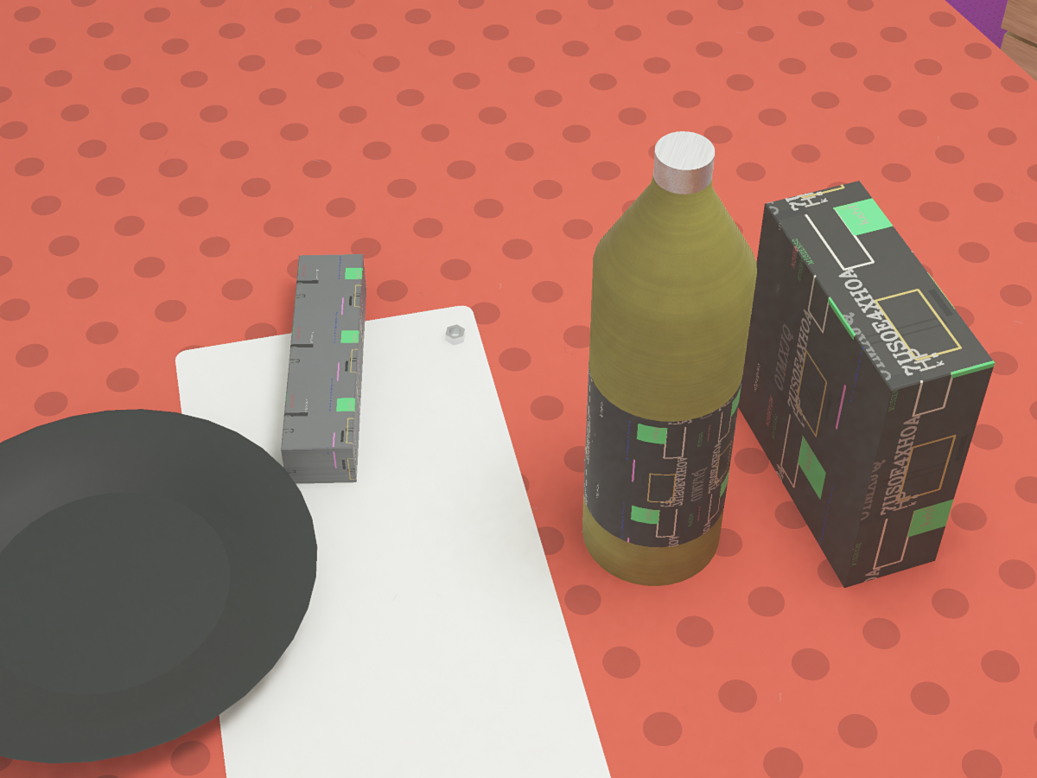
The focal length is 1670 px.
Operator: Let me check the distance from the box at [325, 370] to the plate at [141, 580]. Use centimeters. Round it.
Robot: 18
Operator: Can you see whether the spot at pixel [551, 148] or the plate at [141, 580] is farther from the camera?
Robot: spot at pixel [551, 148]
Operator: The nut at [453, 331] is how far from the camera? Use centimeters. Round it.
Robot: 118
